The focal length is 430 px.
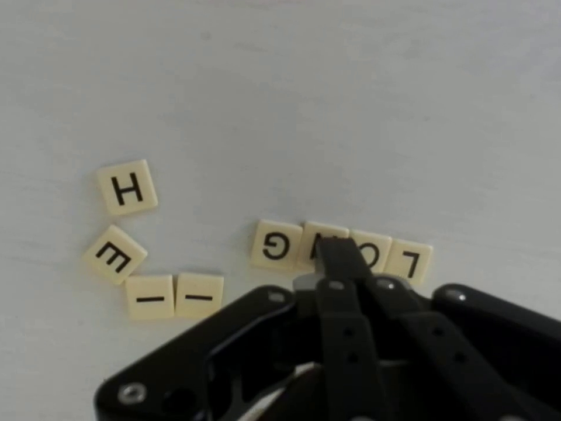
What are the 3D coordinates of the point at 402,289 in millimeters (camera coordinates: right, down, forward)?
(36, 23, 129)

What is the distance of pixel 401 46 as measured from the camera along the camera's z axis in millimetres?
163

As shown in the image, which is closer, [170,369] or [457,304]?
[170,369]

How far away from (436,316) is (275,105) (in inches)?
3.75

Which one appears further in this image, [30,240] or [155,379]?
[30,240]

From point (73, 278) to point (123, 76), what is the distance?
8.2 cm

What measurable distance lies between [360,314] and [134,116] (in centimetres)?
10.7

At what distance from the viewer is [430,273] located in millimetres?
191

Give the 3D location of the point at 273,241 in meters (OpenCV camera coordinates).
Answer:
(-0.003, 0.013, 0.175)

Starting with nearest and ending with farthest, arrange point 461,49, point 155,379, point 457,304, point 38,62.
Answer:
1. point 155,379
2. point 457,304
3. point 38,62
4. point 461,49

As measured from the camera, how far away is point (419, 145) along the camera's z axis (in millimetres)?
175

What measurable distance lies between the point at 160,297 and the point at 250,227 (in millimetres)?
47

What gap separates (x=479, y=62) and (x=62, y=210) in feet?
0.559

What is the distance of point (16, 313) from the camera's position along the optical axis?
170 millimetres

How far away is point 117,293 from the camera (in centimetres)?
17.4

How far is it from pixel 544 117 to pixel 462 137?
1.36 inches

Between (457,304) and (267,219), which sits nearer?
(457,304)

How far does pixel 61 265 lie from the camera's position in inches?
6.58

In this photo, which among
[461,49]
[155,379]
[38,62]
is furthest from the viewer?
[461,49]

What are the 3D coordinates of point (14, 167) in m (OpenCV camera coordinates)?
(-0.099, -0.016, 0.155)

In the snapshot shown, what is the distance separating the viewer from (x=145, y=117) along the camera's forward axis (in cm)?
15.7

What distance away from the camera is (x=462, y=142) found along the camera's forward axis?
0.177 metres

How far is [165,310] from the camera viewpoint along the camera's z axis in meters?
0.174
